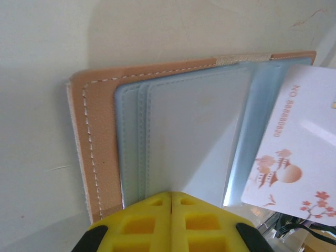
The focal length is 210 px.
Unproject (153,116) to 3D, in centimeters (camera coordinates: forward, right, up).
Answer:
(6.9, -0.5, 0.3)

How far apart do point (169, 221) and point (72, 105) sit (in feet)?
0.151

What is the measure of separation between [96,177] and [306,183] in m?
0.106

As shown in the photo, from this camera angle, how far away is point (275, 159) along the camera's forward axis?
10.6 centimetres

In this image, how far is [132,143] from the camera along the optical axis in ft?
0.222

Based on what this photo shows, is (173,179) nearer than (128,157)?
No

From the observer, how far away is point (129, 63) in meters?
0.065

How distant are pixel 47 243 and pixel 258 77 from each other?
0.112 metres

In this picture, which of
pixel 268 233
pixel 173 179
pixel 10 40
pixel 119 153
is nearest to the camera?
pixel 10 40

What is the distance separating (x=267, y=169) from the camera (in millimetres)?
109

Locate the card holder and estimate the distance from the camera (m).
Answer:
(97, 136), 0.062 m

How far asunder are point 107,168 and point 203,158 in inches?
1.84

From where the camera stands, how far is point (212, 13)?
0.257ft

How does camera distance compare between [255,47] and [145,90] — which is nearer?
[145,90]

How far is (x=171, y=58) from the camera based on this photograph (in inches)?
2.94

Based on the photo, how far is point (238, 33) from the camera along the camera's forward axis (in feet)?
0.300

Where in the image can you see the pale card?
(294, 152)

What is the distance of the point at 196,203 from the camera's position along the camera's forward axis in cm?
7.8

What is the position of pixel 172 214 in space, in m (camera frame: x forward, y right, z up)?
(0.070, 0.001, -0.030)
